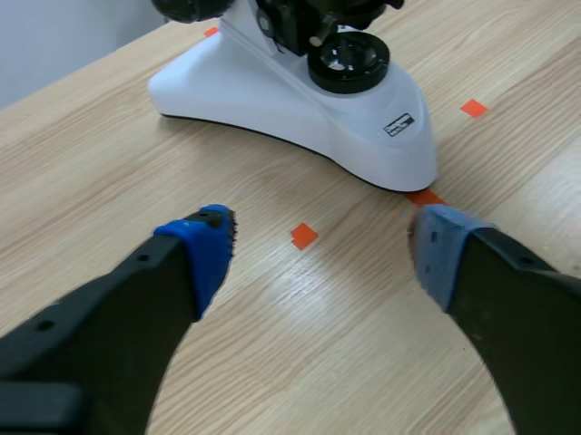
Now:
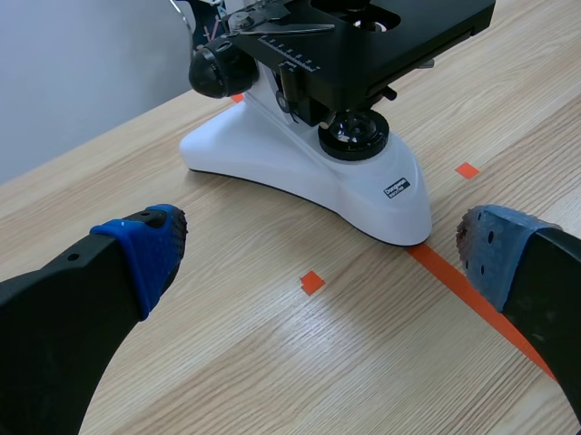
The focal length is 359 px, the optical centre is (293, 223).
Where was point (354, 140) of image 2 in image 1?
[350, 68]
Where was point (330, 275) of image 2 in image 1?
[324, 228]
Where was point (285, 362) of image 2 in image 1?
[276, 323]
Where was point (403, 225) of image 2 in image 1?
[406, 168]
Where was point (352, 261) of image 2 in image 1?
[348, 211]
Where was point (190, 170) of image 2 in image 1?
[162, 116]
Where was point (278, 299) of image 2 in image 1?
[266, 255]
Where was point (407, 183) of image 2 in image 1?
[410, 119]
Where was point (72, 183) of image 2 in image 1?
[28, 135]
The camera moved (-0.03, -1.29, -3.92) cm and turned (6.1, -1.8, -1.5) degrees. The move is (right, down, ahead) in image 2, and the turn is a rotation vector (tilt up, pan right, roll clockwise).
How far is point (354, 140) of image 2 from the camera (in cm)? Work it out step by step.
Same point in image 1: (350, 68)
Lens distortion: small
Without the rotation = (350, 68) rotated by (-6.1, 1.8, 1.5) degrees = (363, 112)
Shift in y = 112 − 140 = -28 px
Pixels from centre = 112 − 223 = -111 px
Depth = (focal length × move down − pixels from centre × move ahead) ÷ shift = (359 × (-1.29) − (-111) × (-3.92)) ÷ (-28) = (-463.11 − 435.12) ÷ (-28) = -898.23 ÷ (-28) = 32.1 cm
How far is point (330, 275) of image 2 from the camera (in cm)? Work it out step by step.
Same point in image 1: (324, 228)
Lens distortion: small
Without the rotation = (324, 228) rotated by (-6.1, 1.8, 1.5) degrees = (335, 267)
Shift in y = 267 − 275 = -8 px, too small to triangulate
Depth by eye ≈ 33.8 cm
